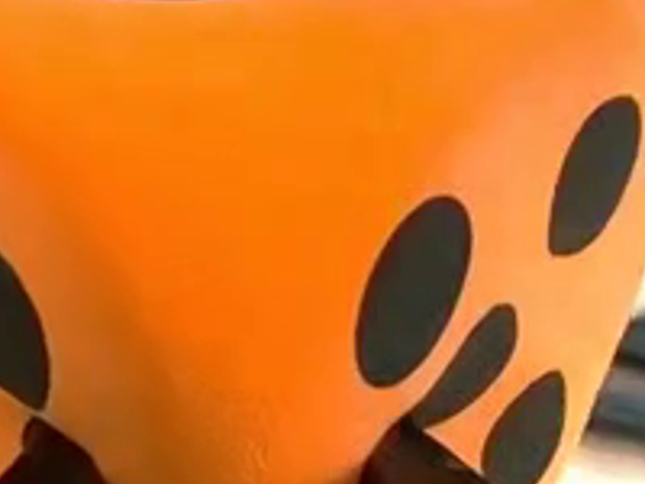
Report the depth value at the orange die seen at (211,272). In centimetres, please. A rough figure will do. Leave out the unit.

8

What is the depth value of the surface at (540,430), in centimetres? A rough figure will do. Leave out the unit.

12

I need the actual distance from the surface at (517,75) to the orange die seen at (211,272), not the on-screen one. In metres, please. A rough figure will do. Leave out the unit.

0.03

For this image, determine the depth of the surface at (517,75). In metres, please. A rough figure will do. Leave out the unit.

0.10

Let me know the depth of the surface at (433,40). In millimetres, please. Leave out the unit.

89

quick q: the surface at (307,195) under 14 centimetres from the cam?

yep

